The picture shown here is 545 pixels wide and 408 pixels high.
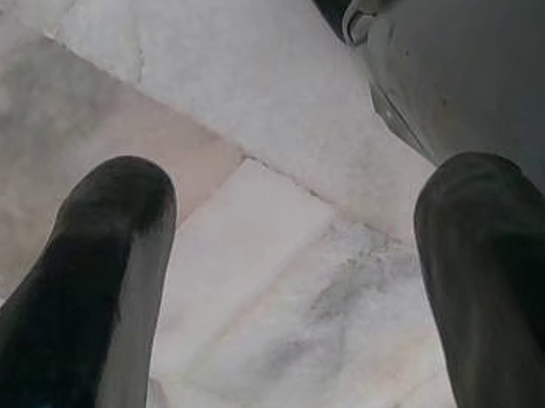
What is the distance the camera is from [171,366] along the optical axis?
700 mm

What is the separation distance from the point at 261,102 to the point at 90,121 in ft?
0.539

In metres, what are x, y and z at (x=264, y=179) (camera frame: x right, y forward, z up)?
(-0.007, 0.618, 0.024)

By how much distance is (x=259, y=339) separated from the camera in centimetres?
69.0

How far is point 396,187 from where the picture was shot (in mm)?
622

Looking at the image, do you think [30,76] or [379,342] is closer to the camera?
[30,76]

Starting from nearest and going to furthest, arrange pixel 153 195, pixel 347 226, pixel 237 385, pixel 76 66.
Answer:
pixel 153 195, pixel 76 66, pixel 347 226, pixel 237 385

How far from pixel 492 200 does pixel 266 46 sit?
50.6 centimetres

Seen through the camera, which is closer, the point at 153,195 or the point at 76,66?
the point at 153,195

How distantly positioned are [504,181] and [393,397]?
2.224 feet

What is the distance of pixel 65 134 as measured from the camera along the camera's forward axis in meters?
0.597

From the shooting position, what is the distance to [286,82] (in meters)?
0.582

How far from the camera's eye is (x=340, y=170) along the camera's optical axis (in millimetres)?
615

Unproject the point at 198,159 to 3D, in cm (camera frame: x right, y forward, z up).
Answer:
(-7.1, 60.8, 4.4)

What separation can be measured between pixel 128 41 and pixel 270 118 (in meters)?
0.150

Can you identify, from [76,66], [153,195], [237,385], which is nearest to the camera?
[153,195]

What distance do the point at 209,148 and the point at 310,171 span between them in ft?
0.328

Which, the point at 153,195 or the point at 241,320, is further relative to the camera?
the point at 241,320

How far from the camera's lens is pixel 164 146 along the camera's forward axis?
60.2 centimetres

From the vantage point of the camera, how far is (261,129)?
598 millimetres

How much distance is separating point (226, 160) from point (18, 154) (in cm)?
20.5

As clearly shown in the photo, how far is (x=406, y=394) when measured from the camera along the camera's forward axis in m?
0.720

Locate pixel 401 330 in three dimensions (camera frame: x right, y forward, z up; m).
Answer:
(0.138, 0.686, -0.134)
